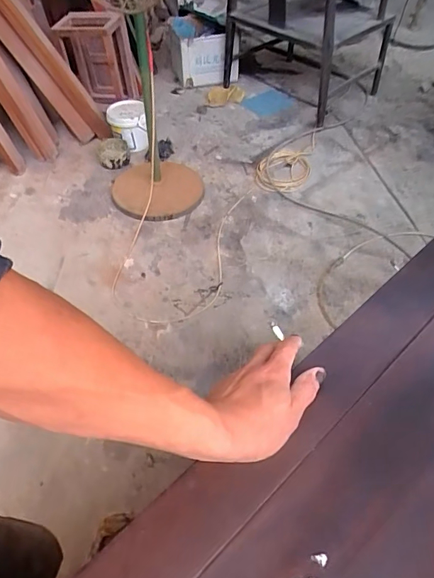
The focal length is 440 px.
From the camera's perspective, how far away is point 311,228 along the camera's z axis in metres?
1.729

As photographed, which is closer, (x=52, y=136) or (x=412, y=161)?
(x=412, y=161)

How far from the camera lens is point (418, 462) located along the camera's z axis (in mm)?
385

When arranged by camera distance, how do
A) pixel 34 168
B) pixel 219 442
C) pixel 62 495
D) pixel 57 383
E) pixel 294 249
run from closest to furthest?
pixel 57 383
pixel 219 442
pixel 62 495
pixel 294 249
pixel 34 168

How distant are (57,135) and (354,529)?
92.55 inches

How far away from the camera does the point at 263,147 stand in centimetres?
204.6

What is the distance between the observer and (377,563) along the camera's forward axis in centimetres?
32.8

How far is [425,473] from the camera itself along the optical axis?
37.9 centimetres

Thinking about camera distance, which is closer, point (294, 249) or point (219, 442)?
point (219, 442)

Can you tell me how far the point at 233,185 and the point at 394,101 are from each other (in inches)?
34.52

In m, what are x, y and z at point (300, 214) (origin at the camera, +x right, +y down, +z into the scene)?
(0.336, -0.298, 1.771)

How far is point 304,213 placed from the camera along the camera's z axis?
5.842 ft

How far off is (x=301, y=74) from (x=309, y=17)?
0.418 metres

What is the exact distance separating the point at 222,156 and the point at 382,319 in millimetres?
1747

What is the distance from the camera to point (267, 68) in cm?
233.4

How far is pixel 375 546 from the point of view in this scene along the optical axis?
33.6 cm

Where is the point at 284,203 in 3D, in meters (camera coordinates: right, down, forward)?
(0.277, -0.352, 1.815)

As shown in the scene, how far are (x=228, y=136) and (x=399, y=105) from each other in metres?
0.818

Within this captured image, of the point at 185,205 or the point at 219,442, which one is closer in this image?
the point at 219,442

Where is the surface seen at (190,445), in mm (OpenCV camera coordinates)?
(-20, 115, 325)

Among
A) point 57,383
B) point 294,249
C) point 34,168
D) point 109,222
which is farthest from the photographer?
point 34,168

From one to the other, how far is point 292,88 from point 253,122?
27.4cm

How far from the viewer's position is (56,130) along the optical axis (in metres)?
2.336
